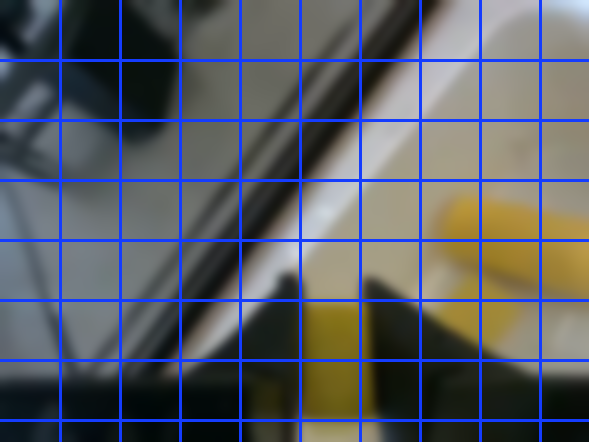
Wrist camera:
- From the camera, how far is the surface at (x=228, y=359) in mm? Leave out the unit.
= 63
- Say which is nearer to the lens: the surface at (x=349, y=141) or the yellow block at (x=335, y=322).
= yellow block at (x=335, y=322)
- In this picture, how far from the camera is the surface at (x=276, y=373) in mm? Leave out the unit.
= 60
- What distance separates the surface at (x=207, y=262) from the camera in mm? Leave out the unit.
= 269
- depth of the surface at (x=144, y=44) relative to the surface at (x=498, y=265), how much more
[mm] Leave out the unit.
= 1882
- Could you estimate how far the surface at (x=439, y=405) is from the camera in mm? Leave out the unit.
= 61
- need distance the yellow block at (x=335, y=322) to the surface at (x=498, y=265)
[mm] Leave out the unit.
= 103
